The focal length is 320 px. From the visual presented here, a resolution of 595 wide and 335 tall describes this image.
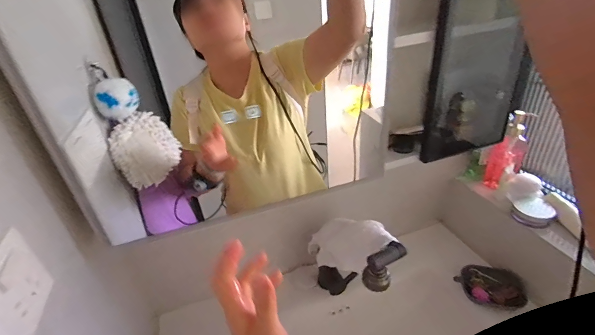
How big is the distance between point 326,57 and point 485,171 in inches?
18.32

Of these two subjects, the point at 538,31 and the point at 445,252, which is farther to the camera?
the point at 445,252

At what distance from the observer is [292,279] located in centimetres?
74.9

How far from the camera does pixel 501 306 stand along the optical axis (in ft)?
2.17

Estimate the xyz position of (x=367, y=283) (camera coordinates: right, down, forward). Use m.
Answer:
(0.118, 0.197, 0.548)

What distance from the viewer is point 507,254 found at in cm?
70.1

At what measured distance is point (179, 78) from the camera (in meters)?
1.64

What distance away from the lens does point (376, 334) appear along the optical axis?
2.384 ft

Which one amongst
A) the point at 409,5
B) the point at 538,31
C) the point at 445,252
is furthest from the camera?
the point at 445,252

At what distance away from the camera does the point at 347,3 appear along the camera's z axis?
60.2 cm

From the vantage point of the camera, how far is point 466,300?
68.6 centimetres

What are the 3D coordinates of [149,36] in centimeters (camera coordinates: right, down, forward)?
(-70.7, -62.8, 154.3)

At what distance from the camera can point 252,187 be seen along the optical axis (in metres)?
0.86

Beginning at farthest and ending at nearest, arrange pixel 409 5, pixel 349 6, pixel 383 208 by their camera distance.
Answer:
pixel 383 208 → pixel 349 6 → pixel 409 5

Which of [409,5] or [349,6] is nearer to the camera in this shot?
[409,5]

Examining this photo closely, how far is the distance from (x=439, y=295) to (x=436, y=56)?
50.3 cm

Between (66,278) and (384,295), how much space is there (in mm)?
616

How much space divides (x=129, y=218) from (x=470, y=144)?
74.0 cm

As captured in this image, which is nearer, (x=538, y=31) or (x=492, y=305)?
(x=538, y=31)

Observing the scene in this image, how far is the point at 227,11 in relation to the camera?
74.1 cm

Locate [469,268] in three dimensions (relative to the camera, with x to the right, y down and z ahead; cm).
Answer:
(38.8, 22.8, 72.7)

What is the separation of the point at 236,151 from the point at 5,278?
541 millimetres

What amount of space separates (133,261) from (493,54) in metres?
0.82
